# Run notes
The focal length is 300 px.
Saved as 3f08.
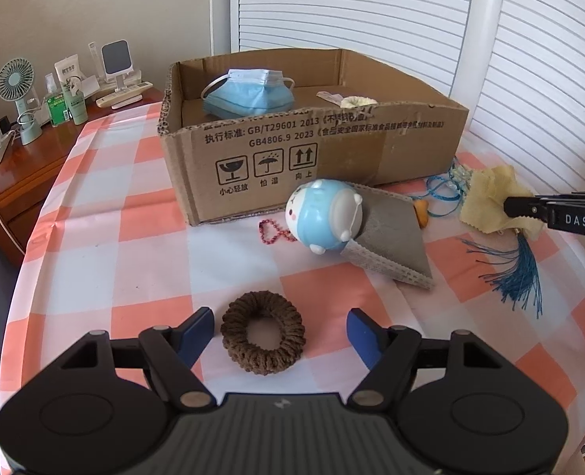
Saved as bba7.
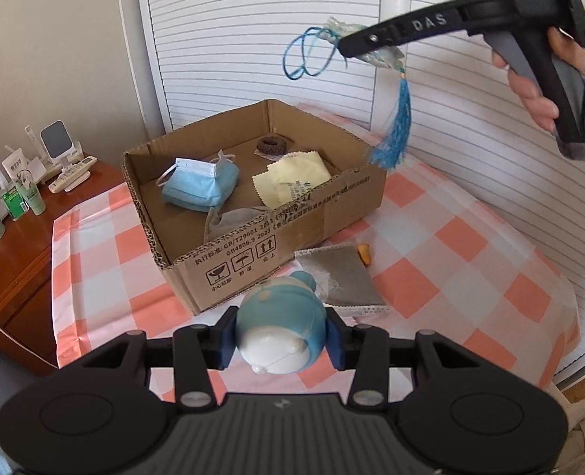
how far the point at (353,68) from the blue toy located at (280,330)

roughly 21.0 inches

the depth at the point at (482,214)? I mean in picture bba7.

roughly 13.3 inches

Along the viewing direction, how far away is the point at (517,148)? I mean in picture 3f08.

roughly 13.6 inches

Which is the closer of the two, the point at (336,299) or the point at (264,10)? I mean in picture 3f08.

the point at (336,299)

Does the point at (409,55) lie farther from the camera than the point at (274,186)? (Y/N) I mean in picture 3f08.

Y

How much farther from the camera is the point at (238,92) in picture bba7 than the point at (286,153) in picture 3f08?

19.3 inches

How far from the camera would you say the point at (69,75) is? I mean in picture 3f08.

roughly 15.2 inches

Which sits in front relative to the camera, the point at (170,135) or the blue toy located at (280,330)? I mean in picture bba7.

the blue toy located at (280,330)

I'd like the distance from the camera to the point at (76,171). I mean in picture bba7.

roughly 20.2 inches

